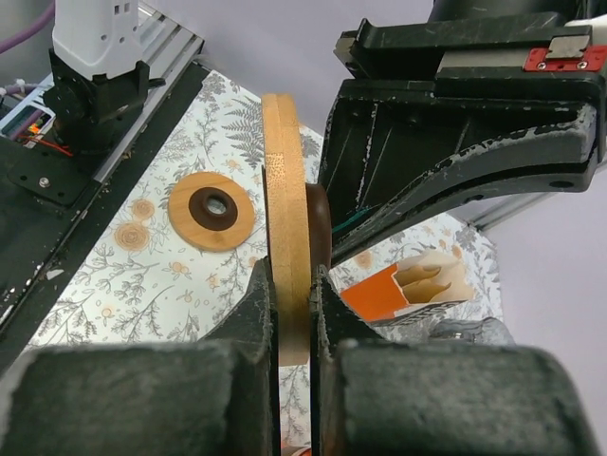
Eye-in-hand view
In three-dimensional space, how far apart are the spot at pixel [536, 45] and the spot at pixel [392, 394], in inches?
5.0 in
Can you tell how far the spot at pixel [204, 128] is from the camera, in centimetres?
Estimated at 58.3 cm.
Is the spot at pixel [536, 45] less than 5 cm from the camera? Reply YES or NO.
NO
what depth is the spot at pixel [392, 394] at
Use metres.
Roughly 0.032 m.
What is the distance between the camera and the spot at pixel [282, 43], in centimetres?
It's 64.9 cm away.
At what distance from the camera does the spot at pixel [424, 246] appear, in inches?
Estimated at 28.2 in.
